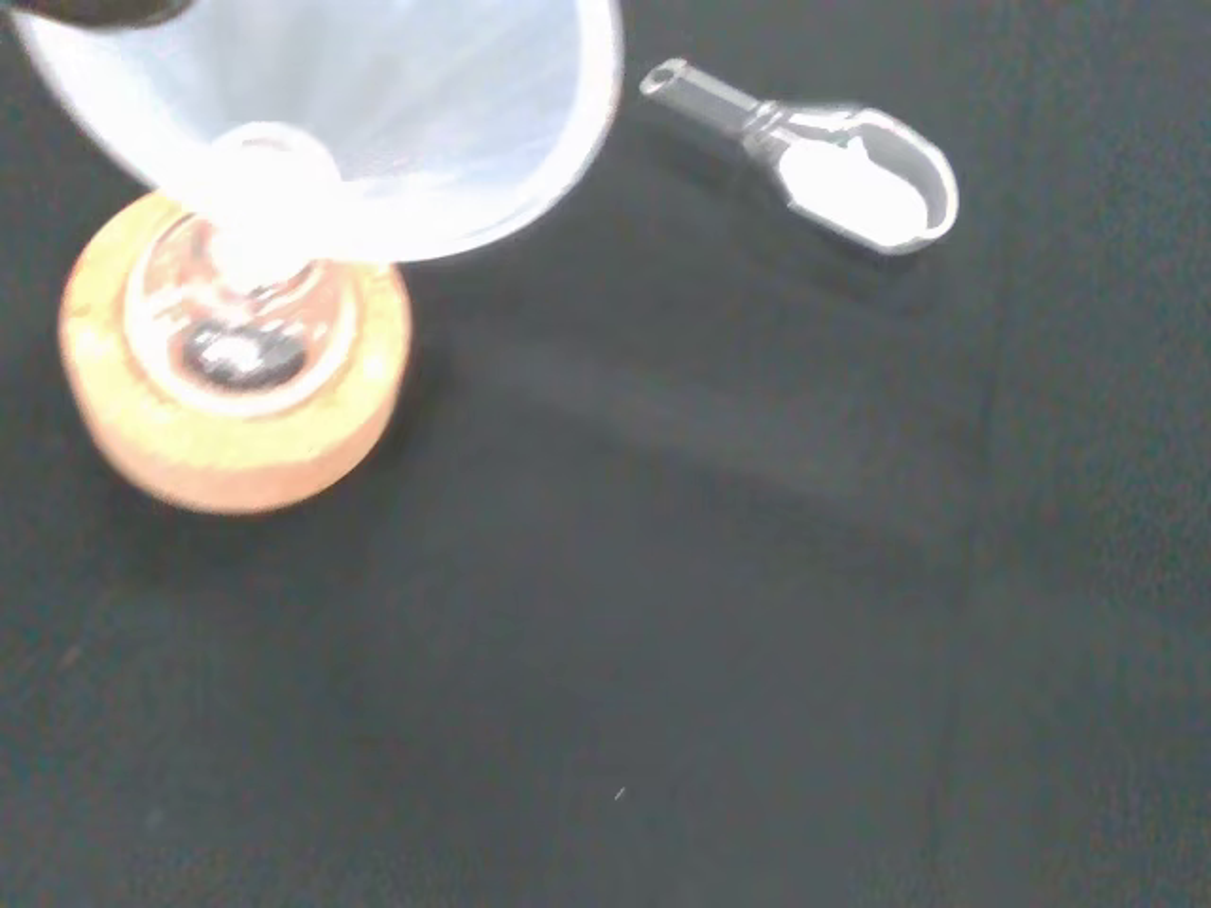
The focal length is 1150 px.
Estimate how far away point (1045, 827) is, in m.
0.324
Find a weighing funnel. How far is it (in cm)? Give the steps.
Position in the image: (831, 167)
Edges: (657, 67), (954, 222)
Apparent size = sqrt((954 - 657)**2 + (222 - 67)**2) = 335 px
Physical size ~ 11.0 cm
Distance from the camera = focal length * physical size / apparent size = 1150 * 11.0 / 335 = 37.8 cm
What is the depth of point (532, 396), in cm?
32.6
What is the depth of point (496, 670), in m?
0.297
